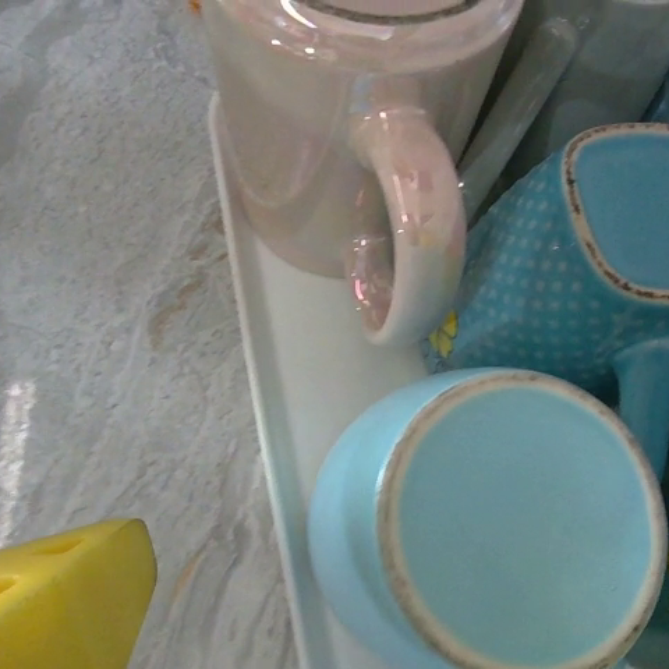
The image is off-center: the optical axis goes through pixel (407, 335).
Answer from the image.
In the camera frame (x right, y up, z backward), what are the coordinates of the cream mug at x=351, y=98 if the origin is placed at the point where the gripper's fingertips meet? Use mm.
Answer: (-14, 92, -35)
